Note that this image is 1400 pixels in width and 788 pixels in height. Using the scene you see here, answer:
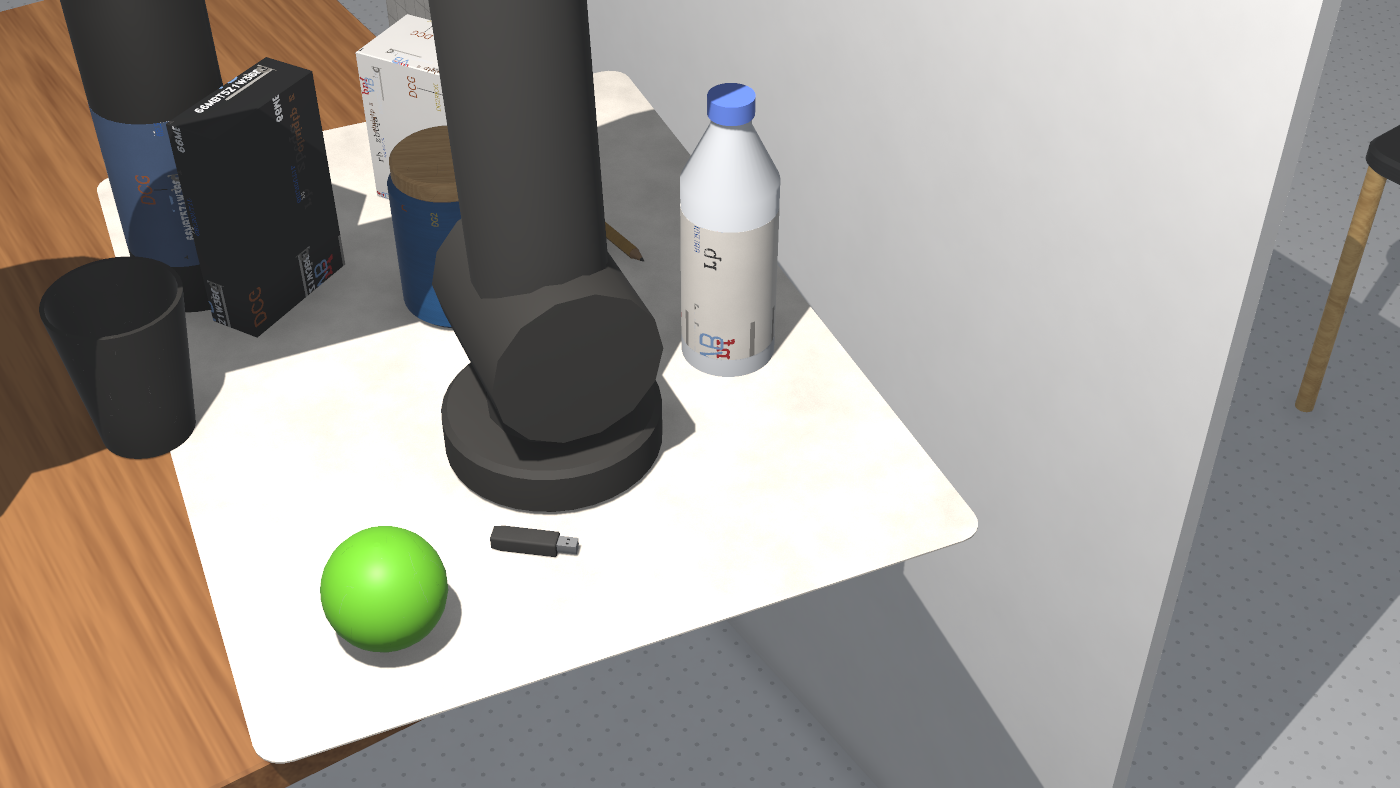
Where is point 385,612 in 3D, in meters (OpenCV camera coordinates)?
(-0.171, 0.119, 0.899)

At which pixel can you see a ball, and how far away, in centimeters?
(384, 589), 89.8 centimeters

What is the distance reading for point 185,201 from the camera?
43.63 inches

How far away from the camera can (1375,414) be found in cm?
252.5

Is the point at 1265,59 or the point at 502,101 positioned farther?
the point at 1265,59

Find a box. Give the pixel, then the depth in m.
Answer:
(258, 194), 1.112 m

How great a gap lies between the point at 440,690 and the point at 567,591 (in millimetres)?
100

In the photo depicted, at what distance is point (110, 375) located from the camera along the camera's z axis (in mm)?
1009

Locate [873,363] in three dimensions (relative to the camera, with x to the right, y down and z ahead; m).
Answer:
(0.173, -0.030, 1.654)

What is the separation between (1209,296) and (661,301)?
1.326ft

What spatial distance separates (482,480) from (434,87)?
13.01 inches

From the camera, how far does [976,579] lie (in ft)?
5.38

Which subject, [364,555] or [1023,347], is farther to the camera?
[1023,347]

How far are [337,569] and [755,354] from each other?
342 millimetres

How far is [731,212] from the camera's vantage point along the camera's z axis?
1041 mm

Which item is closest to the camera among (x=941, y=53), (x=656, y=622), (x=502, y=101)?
(x=502, y=101)

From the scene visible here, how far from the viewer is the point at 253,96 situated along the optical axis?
109.5 centimetres

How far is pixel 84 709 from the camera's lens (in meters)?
0.91

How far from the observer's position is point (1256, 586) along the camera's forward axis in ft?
7.40
